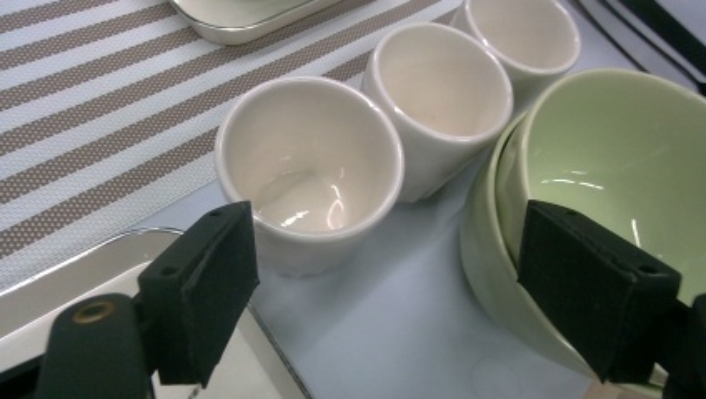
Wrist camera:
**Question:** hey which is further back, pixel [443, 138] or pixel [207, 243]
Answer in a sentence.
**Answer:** Of pixel [443, 138] and pixel [207, 243], the one sitting further away is pixel [443, 138].

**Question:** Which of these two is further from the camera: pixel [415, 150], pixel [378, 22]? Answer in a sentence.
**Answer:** From the camera's viewpoint, the farther of pixel [415, 150] and pixel [378, 22] is pixel [378, 22].

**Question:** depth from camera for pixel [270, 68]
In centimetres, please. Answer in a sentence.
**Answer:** The picture puts pixel [270, 68] at a depth of 21.4cm.

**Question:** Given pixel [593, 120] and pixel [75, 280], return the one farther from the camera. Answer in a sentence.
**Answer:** Checking pixel [593, 120] against pixel [75, 280], the farther from the camera turns out to be pixel [593, 120].

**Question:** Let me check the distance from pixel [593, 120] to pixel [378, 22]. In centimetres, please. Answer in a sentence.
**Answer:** The estimated distance from pixel [378, 22] to pixel [593, 120] is 15.3cm.

